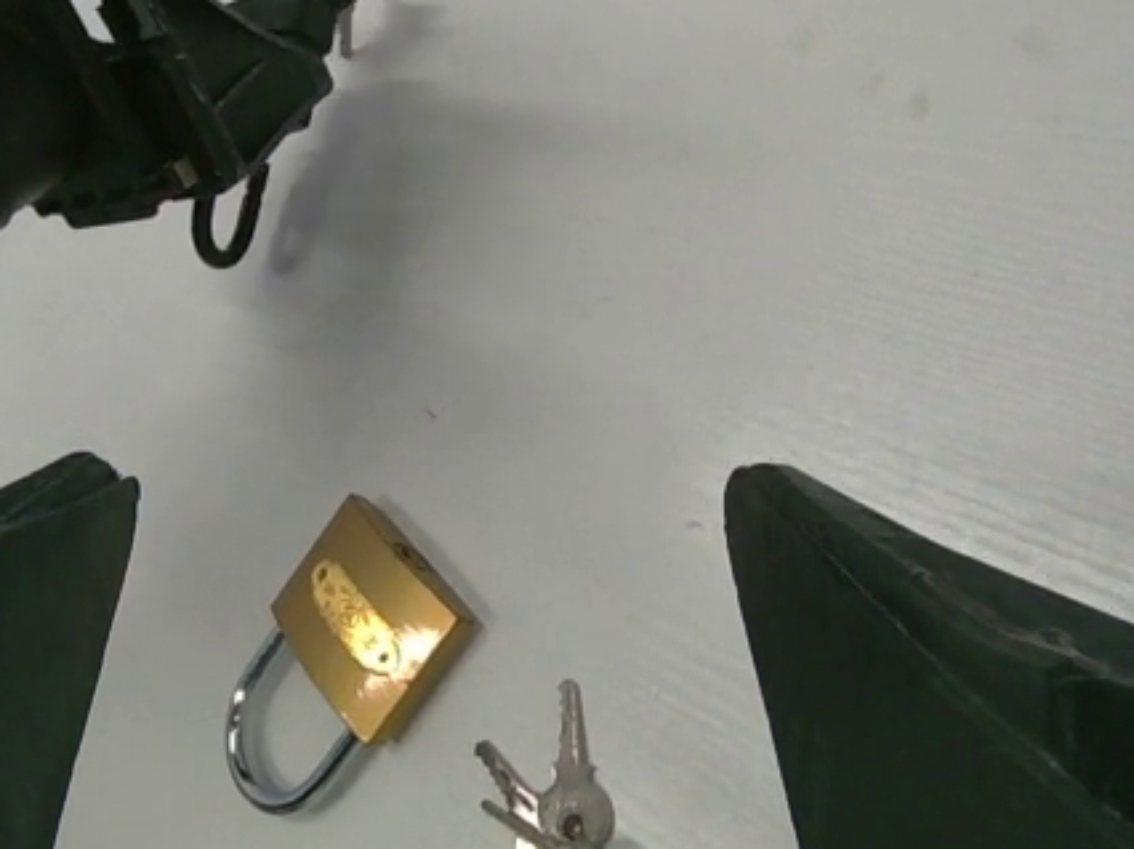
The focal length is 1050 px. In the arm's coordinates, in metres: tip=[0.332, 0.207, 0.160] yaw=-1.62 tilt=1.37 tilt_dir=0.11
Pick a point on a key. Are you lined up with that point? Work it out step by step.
Key: pixel (576, 813)
Where the gripper would land if lowered straight down: (808, 634)
Error right in the image ≈ -0.067 m
Error up in the image ≈ -0.040 m
Image right, in the arm's axes = (cos(yaw), sin(yaw)) = (cos(-1.62), sin(-1.62)) = (-0.049, -0.999)
Image up, in the arm's axes = (-sin(yaw), cos(yaw)) = (0.999, -0.049)
Move = error right · image right + error up · image up = -0.067 · (-0.049, -0.999) + (-0.040) · (0.999, -0.049) = (-0.037, 0.069) m
New position = tip + move = (0.332, 0.207) + (-0.037, 0.069) = (0.295, 0.276) m
Distance to move = √((-0.037)² + 0.069²) = 0.078 m
Lined up (within 0.02 m)? 0.078 ≥ 0.02, so no
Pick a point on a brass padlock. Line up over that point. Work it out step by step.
Brass padlock: pixel (376, 626)
Where the gripper would land if lowered straight down: (808, 634)
Error right in the image ≈ -0.129 m
Error up in the image ≈ 0.014 m
Image right, in the arm's axes = (cos(yaw), sin(yaw)) = (cos(-1.62), sin(-1.62)) = (-0.049, -0.999)
Image up, in the arm's axes = (-sin(yaw), cos(yaw)) = (0.999, -0.049)
Move = error right · image right + error up · image up = -0.129 · (-0.049, -0.999) + 0.014 · (0.999, -0.049) = (0.020, 0.128) m
New position = tip + move = (0.332, 0.207) + (0.020, 0.128) = (0.352, 0.335) m
Distance to move = √(0.020² + 0.128²) = 0.130 m
Lined up before the move (within 0.02 m)? 0.130 ≥ 0.02, so no
